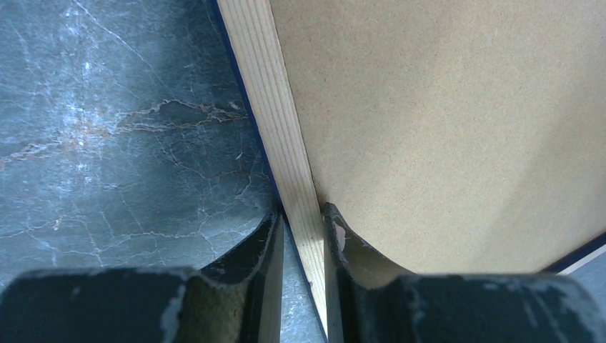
Q1. Between the spot at (x=516, y=15) and the spot at (x=243, y=76), which is nearer the lens?
Options: the spot at (x=516, y=15) | the spot at (x=243, y=76)
A1. the spot at (x=243, y=76)

Q2. Between the spot at (x=46, y=89) and the spot at (x=418, y=48), which is nearer the lens?
Options: the spot at (x=46, y=89) | the spot at (x=418, y=48)
A2. the spot at (x=46, y=89)

Q3. Between the spot at (x=443, y=202) and the spot at (x=107, y=40), which is nearer the lens?
Options: the spot at (x=107, y=40) | the spot at (x=443, y=202)
A3. the spot at (x=107, y=40)

Q4. what is distance of the spot at (x=18, y=68) to the camera
Options: 90 millimeters | 53 millimeters
A4. 90 millimeters

